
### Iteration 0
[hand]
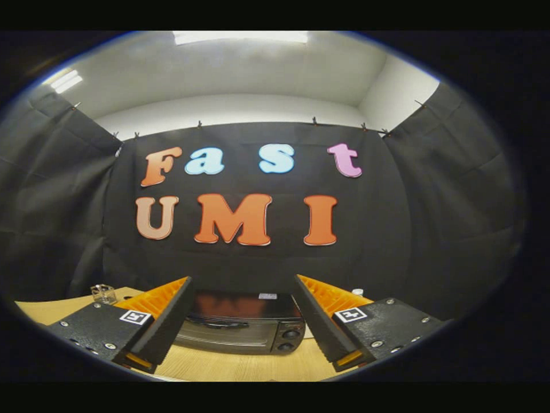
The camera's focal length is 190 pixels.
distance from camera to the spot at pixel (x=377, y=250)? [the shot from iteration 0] 86.0 cm
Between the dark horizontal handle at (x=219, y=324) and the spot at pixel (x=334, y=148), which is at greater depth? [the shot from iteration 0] The spot at pixel (x=334, y=148)

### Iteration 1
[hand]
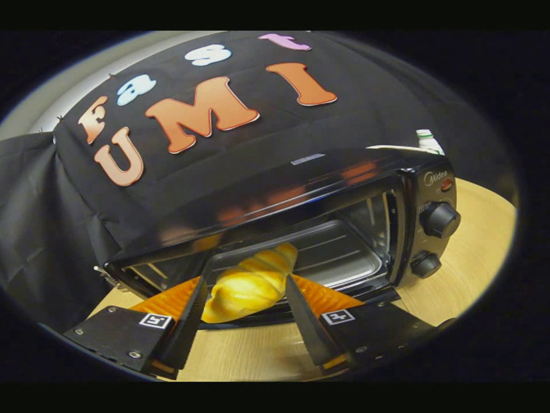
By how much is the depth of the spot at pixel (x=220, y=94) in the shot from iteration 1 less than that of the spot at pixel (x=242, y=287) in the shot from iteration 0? 29.6 cm
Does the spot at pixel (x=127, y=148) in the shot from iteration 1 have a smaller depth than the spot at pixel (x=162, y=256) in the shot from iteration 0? Yep
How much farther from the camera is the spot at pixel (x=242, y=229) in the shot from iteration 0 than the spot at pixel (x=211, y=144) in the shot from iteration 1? 25.6 cm
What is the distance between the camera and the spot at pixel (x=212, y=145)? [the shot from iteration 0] 97.9 cm
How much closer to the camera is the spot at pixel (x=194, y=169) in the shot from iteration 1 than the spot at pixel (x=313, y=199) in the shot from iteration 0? 24.4 cm
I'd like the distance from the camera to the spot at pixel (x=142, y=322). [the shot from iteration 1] 5.0 cm
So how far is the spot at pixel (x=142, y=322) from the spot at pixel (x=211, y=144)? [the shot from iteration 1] 68.9 cm
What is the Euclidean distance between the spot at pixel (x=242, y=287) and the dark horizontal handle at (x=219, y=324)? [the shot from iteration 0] 53.8 cm
